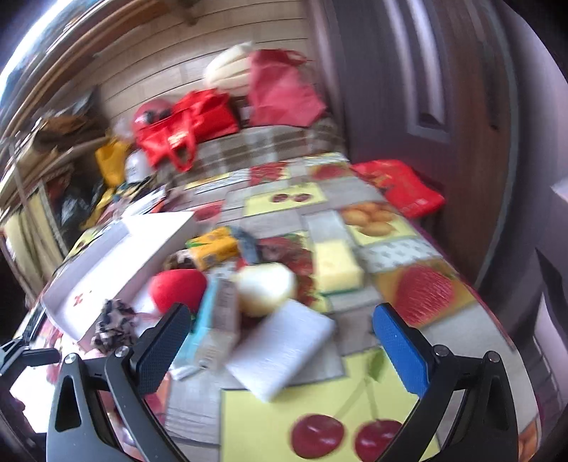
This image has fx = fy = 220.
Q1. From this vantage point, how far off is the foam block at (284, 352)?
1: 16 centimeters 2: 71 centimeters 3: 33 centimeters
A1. 1: 16 centimeters

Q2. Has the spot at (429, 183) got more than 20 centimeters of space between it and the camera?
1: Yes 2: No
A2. 1: Yes

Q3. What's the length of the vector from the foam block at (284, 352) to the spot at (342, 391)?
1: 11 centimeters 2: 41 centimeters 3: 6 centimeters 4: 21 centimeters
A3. 3: 6 centimeters

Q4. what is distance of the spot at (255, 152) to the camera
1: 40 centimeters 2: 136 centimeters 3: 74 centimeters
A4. 3: 74 centimeters

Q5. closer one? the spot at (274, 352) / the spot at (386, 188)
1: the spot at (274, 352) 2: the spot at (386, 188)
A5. 1: the spot at (274, 352)

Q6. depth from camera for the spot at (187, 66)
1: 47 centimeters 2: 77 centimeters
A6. 2: 77 centimeters

